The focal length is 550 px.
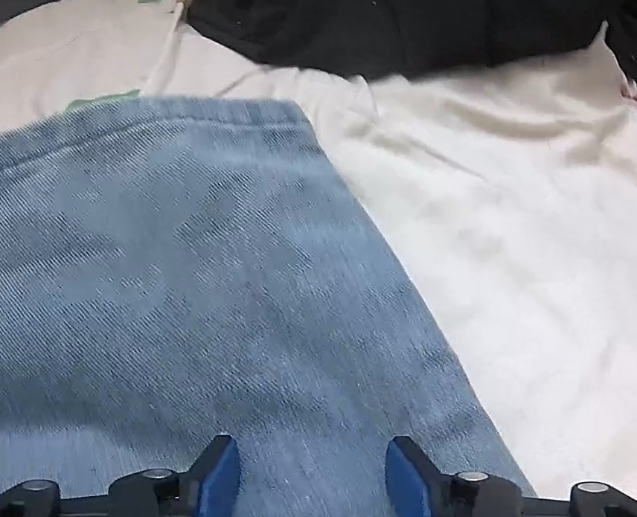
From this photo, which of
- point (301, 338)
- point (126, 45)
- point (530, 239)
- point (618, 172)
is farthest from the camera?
point (126, 45)

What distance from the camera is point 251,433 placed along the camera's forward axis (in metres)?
0.139

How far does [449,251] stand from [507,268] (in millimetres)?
24

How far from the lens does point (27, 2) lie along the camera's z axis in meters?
0.398

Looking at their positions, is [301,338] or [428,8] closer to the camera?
[301,338]

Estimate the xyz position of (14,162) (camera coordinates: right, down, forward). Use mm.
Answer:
(-105, -36, 169)

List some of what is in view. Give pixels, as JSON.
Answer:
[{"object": "jeans", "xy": [120, 294]}]

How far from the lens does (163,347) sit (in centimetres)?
14.9

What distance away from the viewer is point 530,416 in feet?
0.537

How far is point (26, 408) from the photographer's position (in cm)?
13.7

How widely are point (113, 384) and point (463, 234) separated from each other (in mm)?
146

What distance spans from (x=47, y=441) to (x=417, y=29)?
0.902ft

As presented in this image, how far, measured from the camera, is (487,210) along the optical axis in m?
0.230

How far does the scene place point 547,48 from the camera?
0.301 meters

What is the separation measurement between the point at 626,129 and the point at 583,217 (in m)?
0.107

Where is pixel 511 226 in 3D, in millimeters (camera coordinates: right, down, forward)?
(82, -15, 225)

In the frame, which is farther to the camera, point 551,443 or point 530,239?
point 530,239

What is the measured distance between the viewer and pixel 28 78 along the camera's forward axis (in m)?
0.306
